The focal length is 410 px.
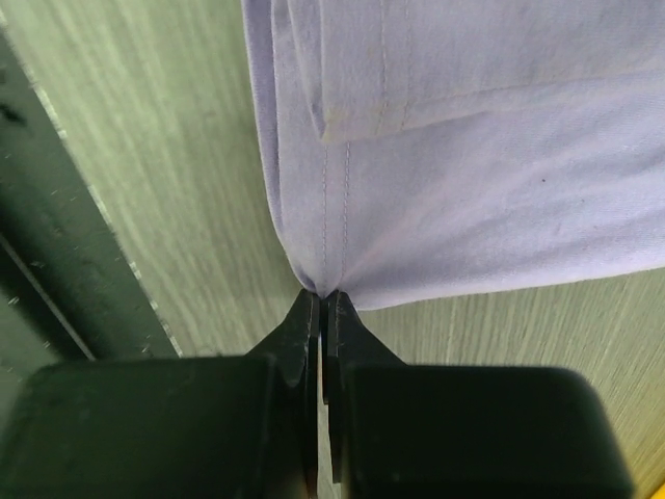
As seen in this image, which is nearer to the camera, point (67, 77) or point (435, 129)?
point (67, 77)

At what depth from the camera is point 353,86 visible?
11.2cm

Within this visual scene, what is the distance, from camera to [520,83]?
0.400ft

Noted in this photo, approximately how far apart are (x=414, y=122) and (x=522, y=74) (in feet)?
0.114

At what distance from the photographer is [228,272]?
14.3cm

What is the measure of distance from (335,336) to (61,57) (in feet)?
0.307

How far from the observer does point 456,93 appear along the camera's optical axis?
12.0 centimetres

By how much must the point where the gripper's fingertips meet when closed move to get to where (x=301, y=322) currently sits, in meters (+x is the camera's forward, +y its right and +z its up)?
(-0.044, -0.005, -0.001)

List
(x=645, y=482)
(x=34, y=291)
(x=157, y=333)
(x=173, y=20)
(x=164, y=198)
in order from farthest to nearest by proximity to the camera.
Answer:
(x=645, y=482) → (x=157, y=333) → (x=34, y=291) → (x=164, y=198) → (x=173, y=20)

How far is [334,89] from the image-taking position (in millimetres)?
112

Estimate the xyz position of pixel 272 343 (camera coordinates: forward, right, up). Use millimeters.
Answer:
(91, -14, -21)

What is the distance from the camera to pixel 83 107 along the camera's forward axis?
104mm

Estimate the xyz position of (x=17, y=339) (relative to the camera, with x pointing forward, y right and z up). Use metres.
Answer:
(0.147, -0.116, -0.033)

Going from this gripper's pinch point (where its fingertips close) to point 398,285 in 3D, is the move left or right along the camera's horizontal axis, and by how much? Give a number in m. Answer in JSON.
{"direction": "right", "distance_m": 0.027}

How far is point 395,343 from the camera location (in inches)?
7.07

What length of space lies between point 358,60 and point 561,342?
0.168 meters

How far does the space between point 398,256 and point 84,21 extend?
0.368 feet

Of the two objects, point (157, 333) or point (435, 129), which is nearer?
point (435, 129)

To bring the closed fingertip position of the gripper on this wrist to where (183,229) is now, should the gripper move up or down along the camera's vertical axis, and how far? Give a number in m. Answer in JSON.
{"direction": "up", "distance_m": 0.024}

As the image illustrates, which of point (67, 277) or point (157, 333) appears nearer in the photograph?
point (67, 277)

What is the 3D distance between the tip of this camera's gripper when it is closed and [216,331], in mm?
47

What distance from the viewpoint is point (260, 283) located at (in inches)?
5.83

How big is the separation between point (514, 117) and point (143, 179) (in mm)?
115

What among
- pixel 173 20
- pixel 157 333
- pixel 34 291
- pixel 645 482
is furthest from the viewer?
pixel 645 482

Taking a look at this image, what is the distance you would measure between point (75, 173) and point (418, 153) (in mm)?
111

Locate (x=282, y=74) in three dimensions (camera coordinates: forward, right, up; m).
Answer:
(0.108, -0.014, 0.047)

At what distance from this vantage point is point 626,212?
15.5cm
